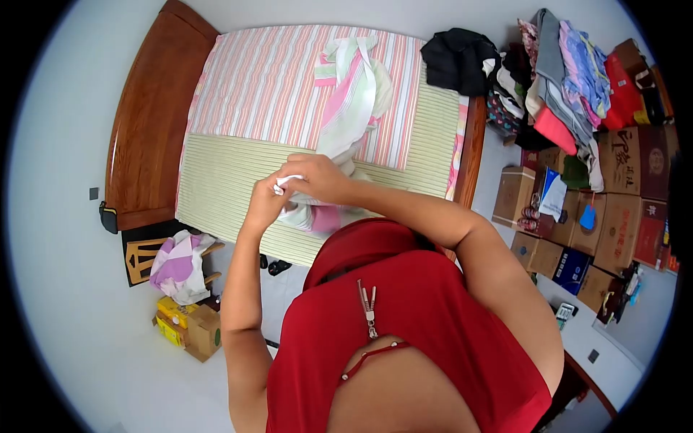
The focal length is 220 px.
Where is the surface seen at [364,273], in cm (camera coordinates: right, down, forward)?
(2.3, 9.6, 30.0)

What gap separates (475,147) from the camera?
3.692ft

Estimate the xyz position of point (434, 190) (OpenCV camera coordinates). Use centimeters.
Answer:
(55.2, -9.0, 132.1)

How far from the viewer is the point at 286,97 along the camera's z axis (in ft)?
4.367

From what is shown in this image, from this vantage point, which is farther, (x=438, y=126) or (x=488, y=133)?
(x=488, y=133)

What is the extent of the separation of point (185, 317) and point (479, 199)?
273.1 cm

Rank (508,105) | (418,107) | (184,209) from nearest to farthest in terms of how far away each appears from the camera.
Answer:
(508,105) < (418,107) < (184,209)

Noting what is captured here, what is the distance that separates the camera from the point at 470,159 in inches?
44.99

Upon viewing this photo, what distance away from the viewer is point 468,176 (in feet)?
3.764

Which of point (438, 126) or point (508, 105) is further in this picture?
point (438, 126)

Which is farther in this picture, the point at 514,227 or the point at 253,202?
the point at 514,227

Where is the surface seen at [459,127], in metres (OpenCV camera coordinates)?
(0.727, -0.496, 1.238)

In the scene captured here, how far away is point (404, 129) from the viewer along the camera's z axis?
1.281 metres

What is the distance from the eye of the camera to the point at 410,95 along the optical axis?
124.9cm

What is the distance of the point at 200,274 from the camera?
1.413 meters

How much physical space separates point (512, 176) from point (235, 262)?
1.830 m

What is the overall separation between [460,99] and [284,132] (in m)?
1.184

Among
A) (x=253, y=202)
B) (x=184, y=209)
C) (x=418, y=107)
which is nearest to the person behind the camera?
(x=253, y=202)

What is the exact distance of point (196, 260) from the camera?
1.405m

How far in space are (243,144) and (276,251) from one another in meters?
0.783

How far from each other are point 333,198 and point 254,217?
0.146 m

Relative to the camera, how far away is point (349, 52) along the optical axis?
1.204 metres

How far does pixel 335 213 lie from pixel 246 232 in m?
0.344
